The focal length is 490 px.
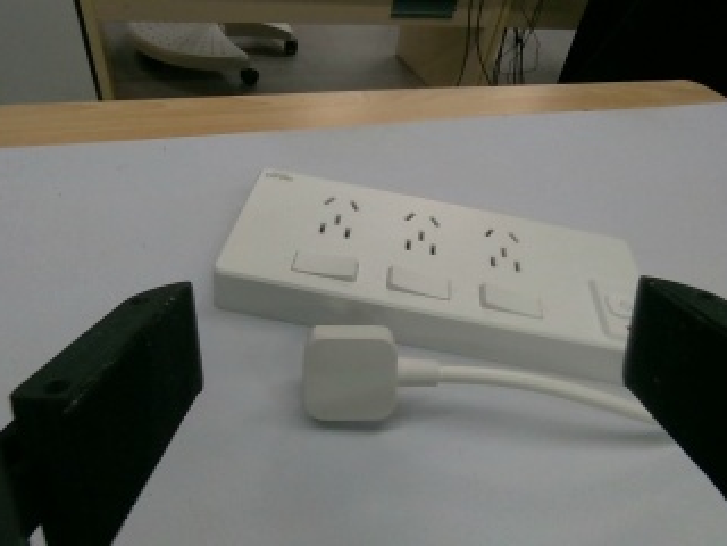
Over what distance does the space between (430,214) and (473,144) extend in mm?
143

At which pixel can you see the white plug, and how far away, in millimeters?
(348, 371), 188 millimeters

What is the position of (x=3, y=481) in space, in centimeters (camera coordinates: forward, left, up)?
(5.2, 3.9, -2.2)

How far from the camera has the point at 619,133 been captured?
444 millimetres

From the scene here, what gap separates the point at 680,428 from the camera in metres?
0.086

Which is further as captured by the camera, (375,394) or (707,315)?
(375,394)

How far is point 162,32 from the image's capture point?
1622 millimetres

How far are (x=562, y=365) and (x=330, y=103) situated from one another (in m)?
0.311

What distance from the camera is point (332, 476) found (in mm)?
186

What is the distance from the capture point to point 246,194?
297 mm

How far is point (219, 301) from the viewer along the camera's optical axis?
0.755 ft

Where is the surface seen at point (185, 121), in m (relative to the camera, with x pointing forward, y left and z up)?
(0.384, 0.139, 0.118)

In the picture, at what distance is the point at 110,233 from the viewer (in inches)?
10.12

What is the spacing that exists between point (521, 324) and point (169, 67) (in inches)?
70.93

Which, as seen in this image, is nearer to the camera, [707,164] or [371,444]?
[371,444]

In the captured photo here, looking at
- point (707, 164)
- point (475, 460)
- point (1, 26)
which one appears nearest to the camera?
point (475, 460)

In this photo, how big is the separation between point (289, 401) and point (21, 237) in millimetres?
163

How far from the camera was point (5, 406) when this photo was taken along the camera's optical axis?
185 mm
